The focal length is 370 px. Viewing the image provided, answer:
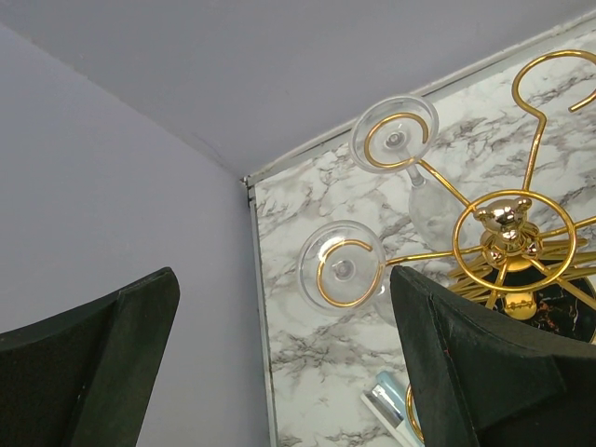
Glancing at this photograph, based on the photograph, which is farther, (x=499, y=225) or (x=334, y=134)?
(x=334, y=134)

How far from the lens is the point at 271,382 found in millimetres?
598

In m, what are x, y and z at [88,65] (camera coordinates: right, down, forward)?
(-0.306, -0.234, 0.518)

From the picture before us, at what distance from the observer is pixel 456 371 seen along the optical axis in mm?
89

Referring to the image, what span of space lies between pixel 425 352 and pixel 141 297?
89mm

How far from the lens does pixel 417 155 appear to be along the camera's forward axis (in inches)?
10.23

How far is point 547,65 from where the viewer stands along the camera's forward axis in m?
0.544

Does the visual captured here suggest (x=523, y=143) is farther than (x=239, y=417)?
No

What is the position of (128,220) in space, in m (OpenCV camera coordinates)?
(-0.242, -0.011, 0.507)

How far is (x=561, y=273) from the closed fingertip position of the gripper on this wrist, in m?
0.162

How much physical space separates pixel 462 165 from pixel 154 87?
0.496 metres

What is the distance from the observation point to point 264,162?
2.550 ft

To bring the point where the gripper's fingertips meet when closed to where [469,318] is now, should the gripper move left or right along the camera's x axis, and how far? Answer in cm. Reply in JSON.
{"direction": "right", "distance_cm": 4.8}

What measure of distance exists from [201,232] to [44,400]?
581mm

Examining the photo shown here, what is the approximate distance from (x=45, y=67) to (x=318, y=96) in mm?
403

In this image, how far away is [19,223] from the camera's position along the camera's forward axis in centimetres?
38.2

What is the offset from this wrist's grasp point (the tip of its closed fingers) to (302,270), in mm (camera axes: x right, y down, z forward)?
(8, 13, 124)

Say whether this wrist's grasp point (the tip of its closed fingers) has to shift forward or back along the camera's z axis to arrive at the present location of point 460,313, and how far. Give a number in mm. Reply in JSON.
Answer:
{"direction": "back", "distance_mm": 57}

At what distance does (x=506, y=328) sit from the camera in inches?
3.22

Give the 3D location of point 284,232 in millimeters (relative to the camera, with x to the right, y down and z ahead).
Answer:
(-32, 7, 686)

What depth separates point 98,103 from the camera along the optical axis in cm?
53.5

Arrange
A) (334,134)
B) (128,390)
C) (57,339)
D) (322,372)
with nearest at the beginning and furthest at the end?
(57,339) < (128,390) < (322,372) < (334,134)

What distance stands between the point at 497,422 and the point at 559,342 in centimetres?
2.0

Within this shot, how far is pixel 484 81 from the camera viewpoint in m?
0.586

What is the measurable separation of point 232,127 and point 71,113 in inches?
10.38

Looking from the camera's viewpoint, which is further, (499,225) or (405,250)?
(405,250)

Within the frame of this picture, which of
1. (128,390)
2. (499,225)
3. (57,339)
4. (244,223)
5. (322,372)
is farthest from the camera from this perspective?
(244,223)
